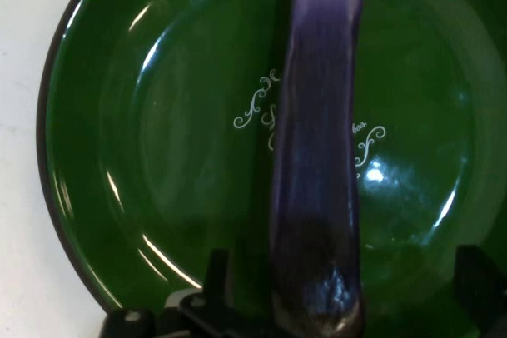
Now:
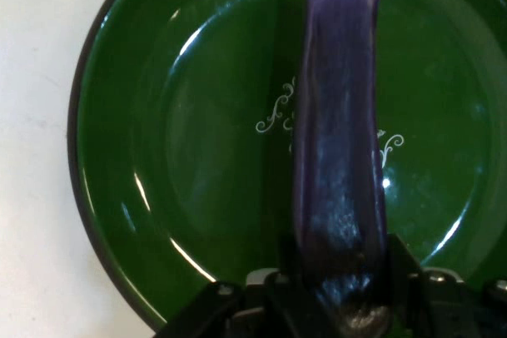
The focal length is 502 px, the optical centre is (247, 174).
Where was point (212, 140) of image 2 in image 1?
[189, 138]
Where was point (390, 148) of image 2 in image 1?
[371, 140]
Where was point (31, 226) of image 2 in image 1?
[3, 232]
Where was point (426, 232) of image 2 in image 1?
[411, 226]
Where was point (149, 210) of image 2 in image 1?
[125, 212]
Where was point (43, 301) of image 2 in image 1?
[19, 310]
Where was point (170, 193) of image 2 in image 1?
[146, 194]
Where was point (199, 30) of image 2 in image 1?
[172, 24]
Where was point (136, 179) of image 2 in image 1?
[110, 180]
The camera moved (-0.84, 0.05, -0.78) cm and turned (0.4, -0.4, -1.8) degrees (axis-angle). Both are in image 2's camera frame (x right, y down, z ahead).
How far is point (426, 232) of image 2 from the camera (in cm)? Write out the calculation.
In image 1: (411, 226)
Lens distortion: small
Corrected for the turn = (411, 226) rotated by (-0.4, 0.4, 1.8) degrees = (413, 235)
Shift in x = 413 - 426 = -13 px
Pixels from centre = 413 - 247 = 166 px
Depth = (focal length * move right - pixels from centre * move ahead) / shift = (502 * (-0.84) - 166 * (-0.78)) / (-13) = (-421.68 - (-129.48)) / (-13) = -292.2 / (-13) = 22.5 cm
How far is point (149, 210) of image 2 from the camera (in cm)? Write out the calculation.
In image 1: (125, 212)
Lens distortion: small
Corrected for the turn = (125, 212) rotated by (-0.4, 0.4, 1.8) degrees = (127, 212)
Shift in x = 127 - 149 = -22 px
Pixels from centre = 127 - 247 = -120 px
Depth = (focal length * move right - pixels from centre * move ahead) / shift = (502 * (-0.84) - (-120) * (-0.78)) / (-22) = (-421.68 - 93.6) / (-22) = -515.28 / (-22) = 23.4 cm
